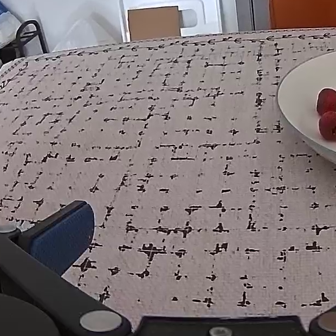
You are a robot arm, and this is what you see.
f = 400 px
[request] Find the real distance, not the image one, between pixel (184,89) and pixel (283,58). Report lengths in millimetres. Return JSON.
[reply] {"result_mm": 129}
[request] Pixel (154,134) is how far from the camera (millimetres)? Return JSON.
[reply] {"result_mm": 386}
[request] Need depth of pixel (294,272) from the camera. Report lengths in millimetres. Return JSON.
[reply] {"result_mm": 235}
[request] Is pixel (49,87) further back in the scene than pixel (184,89)? Return JSON.
[reply] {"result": true}
[request] Relative to the camera, is pixel (188,120) farther off than pixel (283,58)? Return JSON.
[reply] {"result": false}
[request] How far away from the viewer does pixel (56,175) sit (millimetres)? Return JSON.
[reply] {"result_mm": 366}
